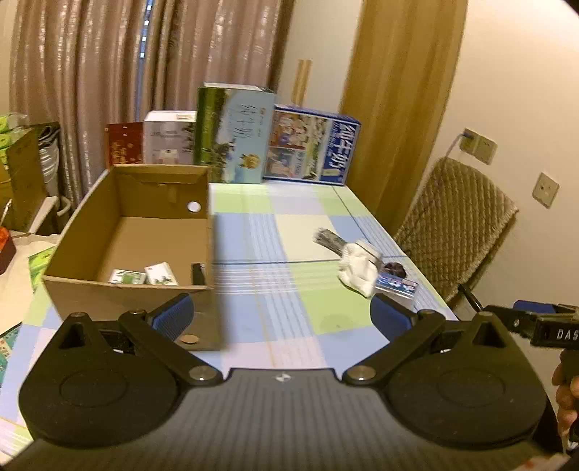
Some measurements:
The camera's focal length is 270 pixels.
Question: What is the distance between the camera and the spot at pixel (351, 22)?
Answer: 70.0 cm or so.

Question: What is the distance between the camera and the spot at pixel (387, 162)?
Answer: 101.7 cm or so.

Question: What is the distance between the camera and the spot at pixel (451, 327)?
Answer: 7.9 cm or so.

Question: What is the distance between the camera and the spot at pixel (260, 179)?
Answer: 78.9 cm or so.

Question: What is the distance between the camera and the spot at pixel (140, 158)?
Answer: 65.1 cm or so.

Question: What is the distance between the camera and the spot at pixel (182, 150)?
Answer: 66.4 cm or so.

